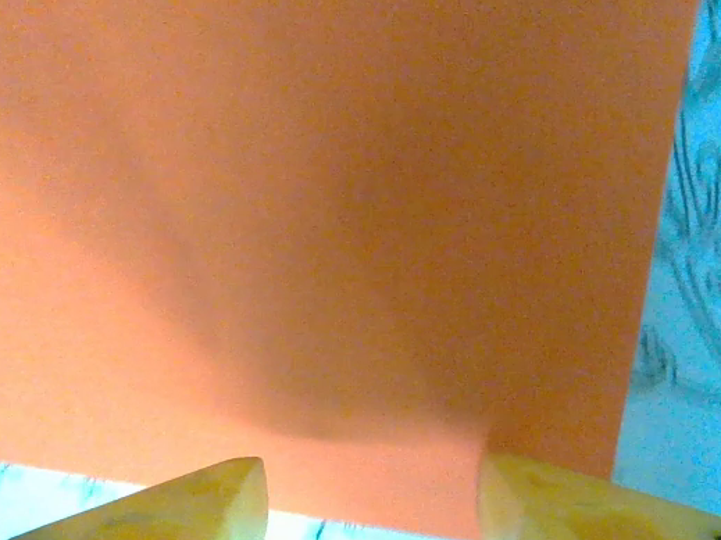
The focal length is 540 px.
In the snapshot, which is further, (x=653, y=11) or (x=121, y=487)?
(x=121, y=487)

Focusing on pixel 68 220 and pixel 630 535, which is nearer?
pixel 630 535

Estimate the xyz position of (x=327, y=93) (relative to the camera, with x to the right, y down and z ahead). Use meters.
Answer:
(-0.005, -0.026, 0.079)

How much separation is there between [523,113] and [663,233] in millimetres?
26

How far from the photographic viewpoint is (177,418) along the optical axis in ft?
0.361

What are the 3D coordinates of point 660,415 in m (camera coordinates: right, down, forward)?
(0.048, 0.023, 0.085)

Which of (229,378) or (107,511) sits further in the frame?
(229,378)

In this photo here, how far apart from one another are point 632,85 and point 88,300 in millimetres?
99

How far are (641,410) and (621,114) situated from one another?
0.046 meters

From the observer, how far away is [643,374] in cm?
8.3

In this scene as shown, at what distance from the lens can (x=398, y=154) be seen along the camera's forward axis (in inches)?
3.14

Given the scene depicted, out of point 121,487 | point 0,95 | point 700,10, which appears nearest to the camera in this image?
point 700,10

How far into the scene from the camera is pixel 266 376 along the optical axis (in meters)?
0.101

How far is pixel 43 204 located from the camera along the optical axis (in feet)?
0.324

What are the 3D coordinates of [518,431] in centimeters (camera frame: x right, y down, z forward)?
(2.7, 2.7, 9.2)

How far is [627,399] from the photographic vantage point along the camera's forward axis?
0.085 meters

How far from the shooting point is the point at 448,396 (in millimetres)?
92

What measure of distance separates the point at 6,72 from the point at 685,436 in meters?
0.126

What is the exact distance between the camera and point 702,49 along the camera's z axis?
0.215ft

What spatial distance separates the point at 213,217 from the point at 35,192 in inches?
1.39

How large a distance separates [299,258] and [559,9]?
5.2 cm

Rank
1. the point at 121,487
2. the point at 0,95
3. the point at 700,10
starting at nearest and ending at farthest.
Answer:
the point at 700,10 < the point at 0,95 < the point at 121,487

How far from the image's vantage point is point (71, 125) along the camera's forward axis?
0.091 metres
